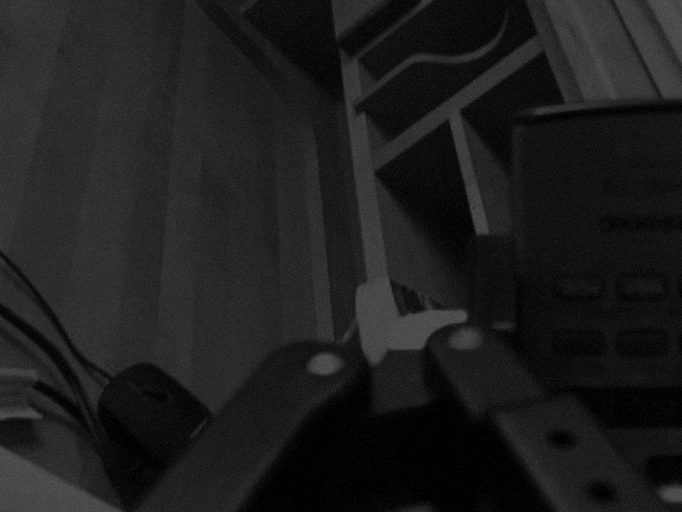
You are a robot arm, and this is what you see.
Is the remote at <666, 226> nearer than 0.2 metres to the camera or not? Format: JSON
{"answer": true}

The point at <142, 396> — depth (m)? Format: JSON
{"answer_m": 0.599}

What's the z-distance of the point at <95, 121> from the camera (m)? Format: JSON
{"answer_m": 0.739}

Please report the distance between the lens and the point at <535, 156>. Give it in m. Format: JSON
{"answer_m": 0.142}

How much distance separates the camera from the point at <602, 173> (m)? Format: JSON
{"answer_m": 0.140}

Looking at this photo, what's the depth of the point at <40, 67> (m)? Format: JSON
{"answer_m": 0.728}

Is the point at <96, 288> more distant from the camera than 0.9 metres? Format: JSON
{"answer": false}

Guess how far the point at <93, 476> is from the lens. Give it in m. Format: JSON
{"answer_m": 0.566}

